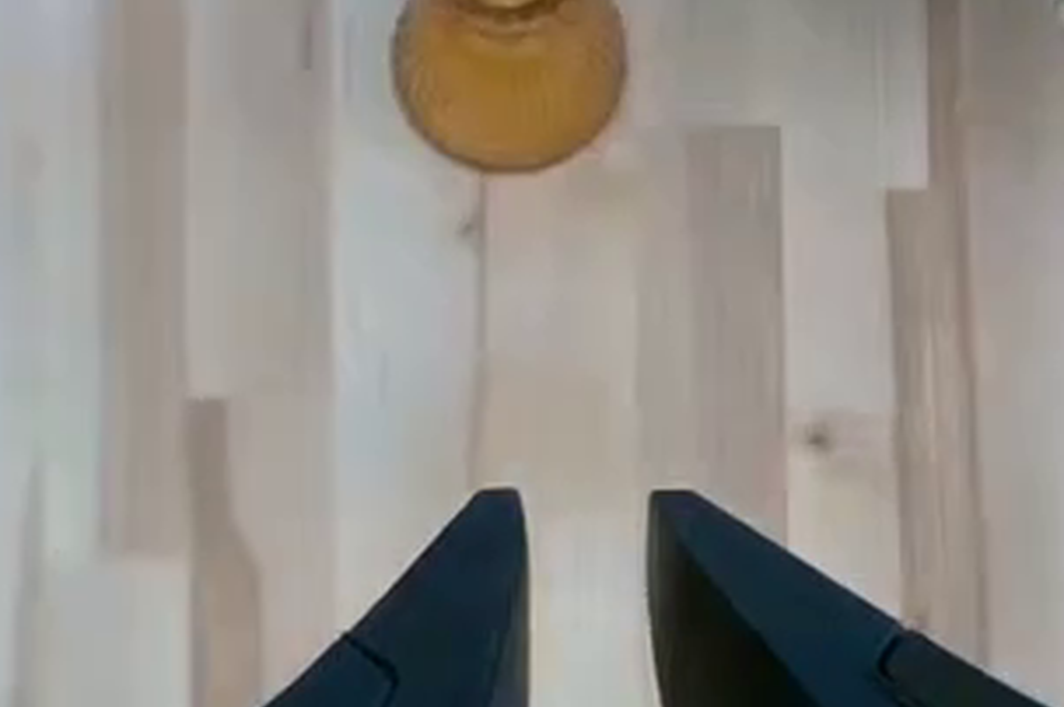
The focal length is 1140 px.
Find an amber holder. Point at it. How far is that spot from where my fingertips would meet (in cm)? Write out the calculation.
Where the fingertips would meet: at (611, 544), depth ~ 10.9 cm
Amber holder: at (509, 29), depth ~ 27.4 cm
Ahead = object depth - fingertip depth = 27.4 - 10.9 = 16.5 cm
Right of the fingertips ~ -0.9 cm
Down from the fingertips ~ -9.6 cm
Straight-line distance = sqrt(ahead**2 + right**2 + down**2) = sqrt(16.5**2 + (-0.9)**2 + (-9.6)**2) = 19.1 cm
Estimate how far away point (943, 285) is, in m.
0.332
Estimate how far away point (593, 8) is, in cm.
31.4
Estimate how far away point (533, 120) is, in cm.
32.0
